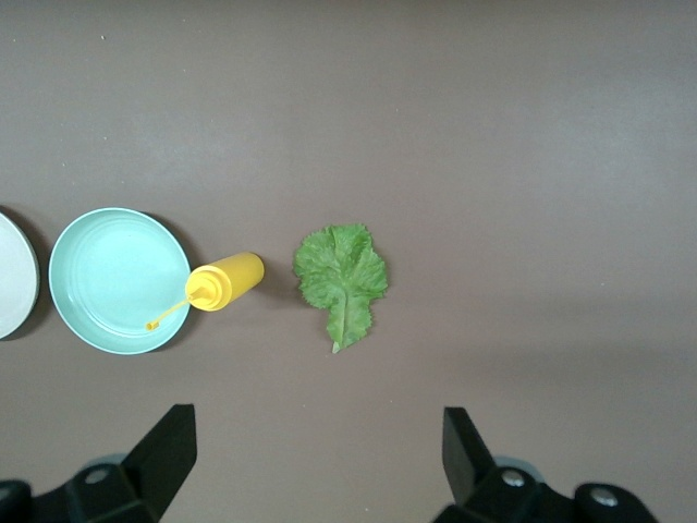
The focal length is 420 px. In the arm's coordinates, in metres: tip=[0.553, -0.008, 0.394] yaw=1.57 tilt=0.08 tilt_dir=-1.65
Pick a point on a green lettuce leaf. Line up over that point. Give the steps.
Green lettuce leaf: pixel (338, 266)
Spot straight below the gripper: (363, 277)
Error right in the picture ≈ -0.033 m
Error up in the picture ≈ 0.014 m
Picture right, in the arm's axes = (cos(yaw), sin(yaw)) = (cos(1.57), sin(1.57)) = (0.001, 1.000)
Picture up, in the arm's axes = (-sin(yaw), cos(yaw)) = (-1.000, 0.001)
Move = error right × picture right + error up × picture up = -0.033 × (0.001, 1.000) + 0.014 × (-1.000, 0.001) = (-0.014, -0.033) m
Target = tip + move = (0.553, -0.008) + (-0.014, -0.033) = (0.539, -0.041) m
Distance to move = √((-0.014)² + (-0.033)²) = 0.036 m
Lined up before moving (within 0.02 m)? 0.036 ≥ 0.02, so no
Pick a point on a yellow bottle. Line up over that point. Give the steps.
Yellow bottle: pixel (219, 282)
Spot straight below the gripper: (363, 277)
Error right in the picture ≈ -0.138 m
Error up in the picture ≈ 0.013 m
Picture right, in the arm's axes = (cos(yaw), sin(yaw)) = (cos(1.57), sin(1.57)) = (0.001, 1.000)
Picture up, in the arm's axes = (-sin(yaw), cos(yaw)) = (-1.000, 0.001)
Move = error right × picture right + error up × picture up = -0.138 × (0.001, 1.000) + 0.013 × (-1.000, 0.001) = (-0.013, -0.138) m
Target = tip + move = (0.553, -0.008) + (-0.013, -0.138) = (0.540, -0.146) m
Distance to move = √((-0.013)² + (-0.138)²) = 0.139 m
Lined up before moving (within 0.02 m)? 0.139 ≥ 0.02, so no
